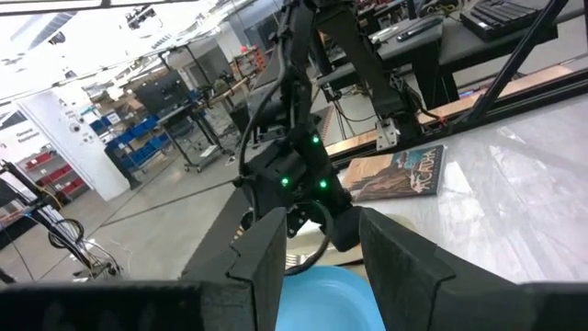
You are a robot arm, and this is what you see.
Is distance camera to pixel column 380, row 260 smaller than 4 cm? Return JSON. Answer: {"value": false}
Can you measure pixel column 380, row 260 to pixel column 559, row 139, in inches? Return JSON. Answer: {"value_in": 26.4}
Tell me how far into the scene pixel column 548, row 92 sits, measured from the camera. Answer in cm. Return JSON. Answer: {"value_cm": 65.8}
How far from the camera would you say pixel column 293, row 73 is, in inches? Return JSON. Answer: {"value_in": 15.4}
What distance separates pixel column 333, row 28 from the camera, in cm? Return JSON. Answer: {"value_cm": 53.5}
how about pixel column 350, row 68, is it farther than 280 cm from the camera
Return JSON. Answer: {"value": false}
